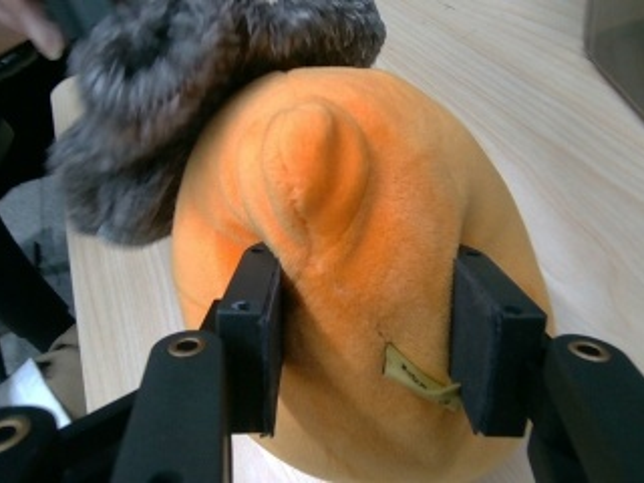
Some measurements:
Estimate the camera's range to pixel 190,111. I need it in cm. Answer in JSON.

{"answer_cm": 12.0}

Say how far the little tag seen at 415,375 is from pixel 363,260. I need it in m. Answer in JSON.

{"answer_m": 0.025}

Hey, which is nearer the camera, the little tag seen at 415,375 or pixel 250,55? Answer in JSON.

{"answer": "little tag seen at 415,375"}

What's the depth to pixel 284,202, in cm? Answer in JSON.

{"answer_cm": 8.1}

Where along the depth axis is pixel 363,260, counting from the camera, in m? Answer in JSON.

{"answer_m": 0.086}

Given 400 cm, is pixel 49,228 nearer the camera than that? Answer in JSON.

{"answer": true}

